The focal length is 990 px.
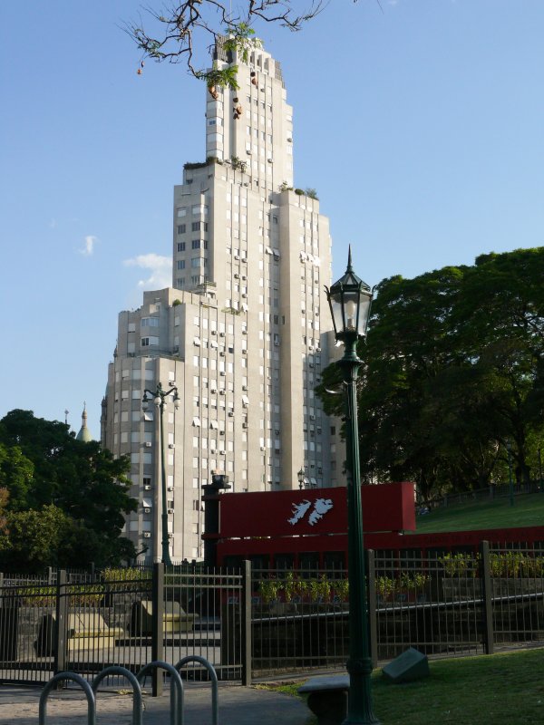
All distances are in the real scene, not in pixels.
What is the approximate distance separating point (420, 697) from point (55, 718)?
476 centimetres

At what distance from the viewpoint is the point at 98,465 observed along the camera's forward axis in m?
72.4

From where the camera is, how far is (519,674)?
13.7 m

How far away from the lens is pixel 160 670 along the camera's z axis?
1483 centimetres

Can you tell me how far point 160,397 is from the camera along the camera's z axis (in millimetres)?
43094

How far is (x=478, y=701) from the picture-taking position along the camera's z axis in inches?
474

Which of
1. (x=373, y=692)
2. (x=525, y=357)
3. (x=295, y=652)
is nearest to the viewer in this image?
(x=373, y=692)

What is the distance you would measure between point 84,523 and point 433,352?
2584 cm

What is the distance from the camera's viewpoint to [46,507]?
6025cm

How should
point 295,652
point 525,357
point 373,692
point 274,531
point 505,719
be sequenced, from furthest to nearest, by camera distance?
point 525,357
point 274,531
point 295,652
point 373,692
point 505,719

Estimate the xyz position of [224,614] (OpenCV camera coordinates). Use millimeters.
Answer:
(-794, 4212, 16562)

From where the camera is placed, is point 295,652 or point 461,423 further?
point 461,423

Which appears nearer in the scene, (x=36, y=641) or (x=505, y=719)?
(x=505, y=719)

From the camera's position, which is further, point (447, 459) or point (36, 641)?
point (447, 459)

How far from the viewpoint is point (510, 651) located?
1786cm

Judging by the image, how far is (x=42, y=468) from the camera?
67.4 m

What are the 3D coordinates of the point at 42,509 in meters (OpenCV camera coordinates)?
(-14.87, 9.53, 64.25)

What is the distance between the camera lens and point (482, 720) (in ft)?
35.6

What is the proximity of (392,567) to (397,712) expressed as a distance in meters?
5.64

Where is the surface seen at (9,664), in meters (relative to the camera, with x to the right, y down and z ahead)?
(-4.88, 5.62, 18.45)

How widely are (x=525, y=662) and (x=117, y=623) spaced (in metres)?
13.3

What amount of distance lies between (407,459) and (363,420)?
13.1 feet

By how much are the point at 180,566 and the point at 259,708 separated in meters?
22.2
